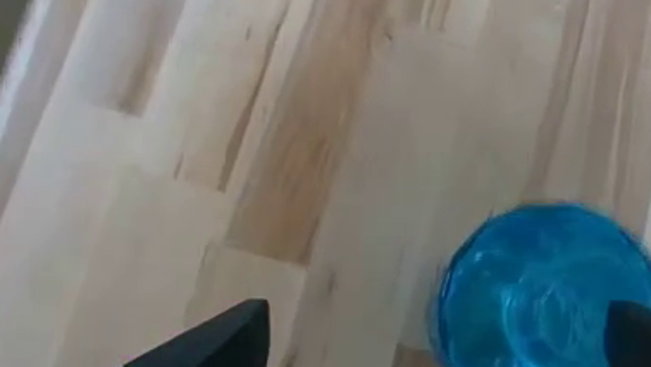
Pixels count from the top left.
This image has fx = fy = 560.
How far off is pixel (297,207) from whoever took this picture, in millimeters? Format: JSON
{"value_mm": 241}
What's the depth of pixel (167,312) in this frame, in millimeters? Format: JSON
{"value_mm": 238}
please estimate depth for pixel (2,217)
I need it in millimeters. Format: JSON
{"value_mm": 258}
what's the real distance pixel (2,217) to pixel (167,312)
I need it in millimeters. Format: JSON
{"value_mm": 86}
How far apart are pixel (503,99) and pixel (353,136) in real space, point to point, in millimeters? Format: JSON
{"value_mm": 68}
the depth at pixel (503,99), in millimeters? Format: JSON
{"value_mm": 241}
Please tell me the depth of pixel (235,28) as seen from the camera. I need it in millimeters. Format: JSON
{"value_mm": 266}
